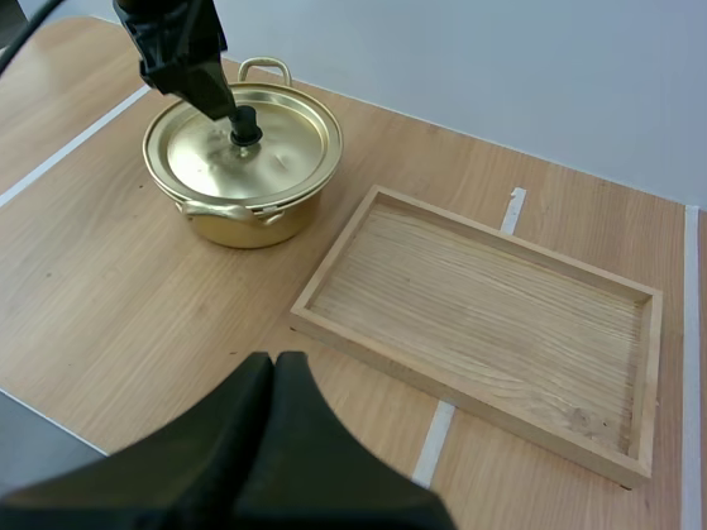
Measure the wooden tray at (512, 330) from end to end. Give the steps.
Physical size ≈ 25.9 cm
Endpoints: (335, 244), (655, 395)
Size in the image = √((655 - 335)² + (395 - 244)²) = 354 px
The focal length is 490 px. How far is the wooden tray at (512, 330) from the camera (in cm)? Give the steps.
Depth = focal length · physical size / size in the image = 490 · 25.9 / 354 = 35.9 cm
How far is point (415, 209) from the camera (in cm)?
45.4
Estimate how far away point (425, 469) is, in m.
0.328
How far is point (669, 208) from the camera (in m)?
0.495
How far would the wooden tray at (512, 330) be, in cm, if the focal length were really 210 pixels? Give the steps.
Depth = focal length · physical size / size in the image = 210 · 25.9 / 354 = 15.4 cm
